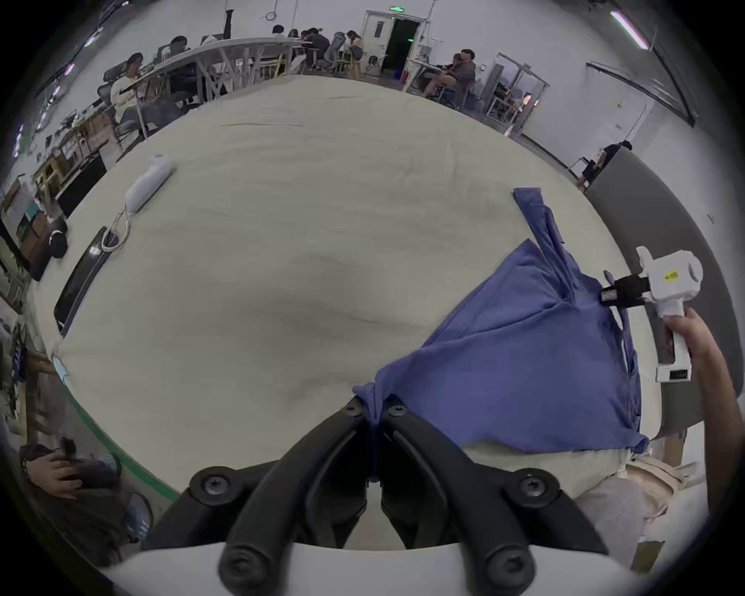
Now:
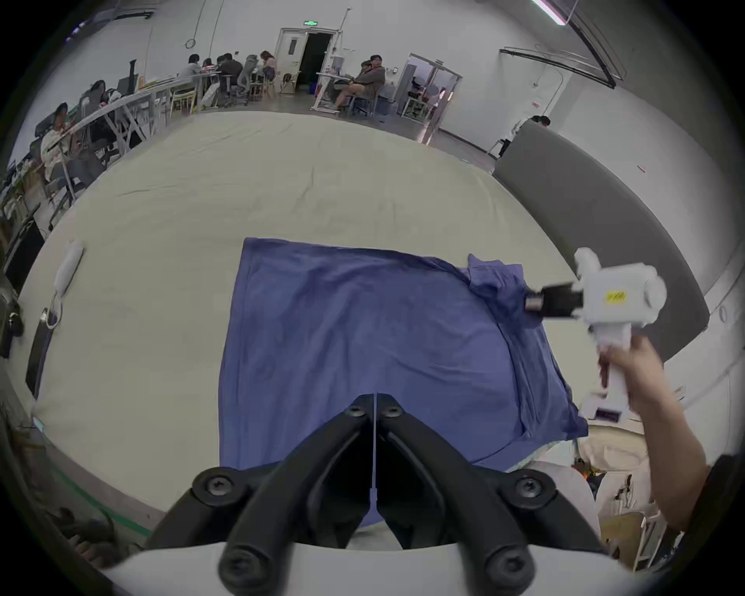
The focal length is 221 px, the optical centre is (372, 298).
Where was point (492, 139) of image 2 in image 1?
[575, 155]
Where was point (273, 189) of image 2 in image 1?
[419, 160]
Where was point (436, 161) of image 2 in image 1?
[541, 171]
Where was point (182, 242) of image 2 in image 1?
[327, 186]
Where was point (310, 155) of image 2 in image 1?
[440, 136]
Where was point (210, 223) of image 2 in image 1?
[359, 175]
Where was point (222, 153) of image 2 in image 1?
[346, 112]
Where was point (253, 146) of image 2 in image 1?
[379, 113]
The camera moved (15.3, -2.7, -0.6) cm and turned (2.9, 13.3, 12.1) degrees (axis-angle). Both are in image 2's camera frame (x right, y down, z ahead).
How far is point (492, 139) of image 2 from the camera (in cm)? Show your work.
In image 1: (575, 155)
Lens distortion: too large to triangulate
Estimated depth: about 570.1 cm
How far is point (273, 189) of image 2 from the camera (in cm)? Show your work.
In image 1: (419, 160)
Lens distortion: too large to triangulate
Estimated depth: about 39.7 cm
